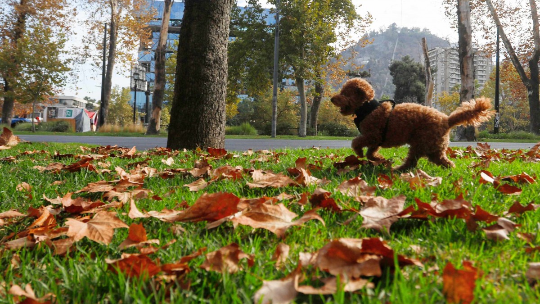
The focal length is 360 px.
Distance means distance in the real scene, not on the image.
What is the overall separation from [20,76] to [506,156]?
30.0 meters

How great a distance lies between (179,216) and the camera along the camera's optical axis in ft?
5.90

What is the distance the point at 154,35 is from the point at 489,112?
239 feet

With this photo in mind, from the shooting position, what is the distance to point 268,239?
61.8 inches

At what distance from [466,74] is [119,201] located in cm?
1897

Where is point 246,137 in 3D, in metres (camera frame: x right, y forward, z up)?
(-1.30, 19.55, 0.82)

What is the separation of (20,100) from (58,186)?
28757mm

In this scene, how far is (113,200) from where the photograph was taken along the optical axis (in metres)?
2.34

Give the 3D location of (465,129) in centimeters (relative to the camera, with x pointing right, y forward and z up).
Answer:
(1028, 1875, 121)

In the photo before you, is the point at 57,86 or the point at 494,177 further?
the point at 57,86

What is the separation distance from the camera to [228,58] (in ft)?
87.5

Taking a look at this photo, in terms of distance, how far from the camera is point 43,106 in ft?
155

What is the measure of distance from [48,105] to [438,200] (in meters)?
65.1

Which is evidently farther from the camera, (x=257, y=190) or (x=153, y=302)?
(x=257, y=190)

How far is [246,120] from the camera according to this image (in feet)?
148

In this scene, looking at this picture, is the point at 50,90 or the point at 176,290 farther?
the point at 50,90

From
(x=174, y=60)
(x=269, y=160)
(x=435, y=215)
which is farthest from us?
(x=174, y=60)

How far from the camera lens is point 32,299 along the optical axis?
1044 mm

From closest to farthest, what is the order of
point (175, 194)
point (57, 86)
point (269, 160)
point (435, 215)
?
point (435, 215) < point (175, 194) < point (269, 160) < point (57, 86)

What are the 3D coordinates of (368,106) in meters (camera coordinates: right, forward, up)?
(1.04, 3.75, 0.48)

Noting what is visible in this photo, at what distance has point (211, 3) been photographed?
5.30 meters

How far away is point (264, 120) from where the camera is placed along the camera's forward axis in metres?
44.8

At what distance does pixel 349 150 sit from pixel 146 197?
4.77 metres
